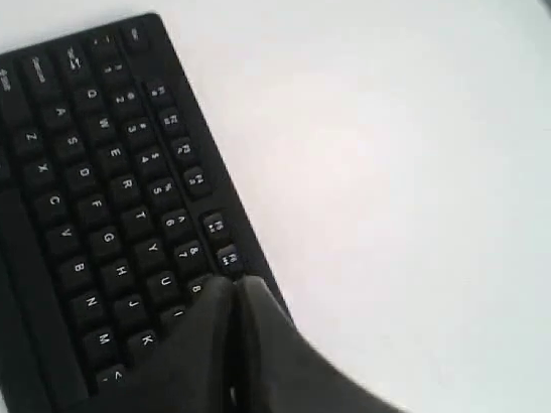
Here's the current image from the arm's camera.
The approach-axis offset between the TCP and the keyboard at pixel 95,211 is 13.7 cm.
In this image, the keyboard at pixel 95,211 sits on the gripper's left.
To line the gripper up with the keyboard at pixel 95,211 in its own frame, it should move 6.8 cm to the left and 2.1 cm down.
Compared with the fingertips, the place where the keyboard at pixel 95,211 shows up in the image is higher.
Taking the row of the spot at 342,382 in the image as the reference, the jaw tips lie above it.
